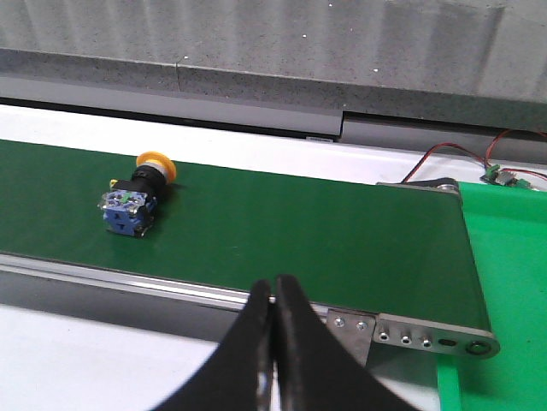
> Along the viewing direction, how far away is the spot at pixel <257, 262>? Round it.
Approx. 33 centimetres.
> I'd like the distance from the camera to the spot at pixel <518, 85>. Round it.
Approx. 53 centimetres.
> Does the spot at pixel <461, 178> or the spot at pixel <32, 225> sit farther from the camera?
The spot at pixel <461, 178>.
> I want the one farther from the camera, the spot at pixel <320, 109> or the spot at pixel <325, 300>.
The spot at pixel <320, 109>.
> In this photo, does the spot at pixel <383, 151> lie less than 40 centimetres from the point the shot was taken from?
No.
> Quick check: how far is the spot at pixel <257, 262> from the spot at pixel <383, 151>? Round it.
Approx. 32 centimetres.
> How far apart, point to point, are the spot at pixel <518, 85> and the spot at pixel <32, 225>? Round it.
Approx. 57 centimetres.
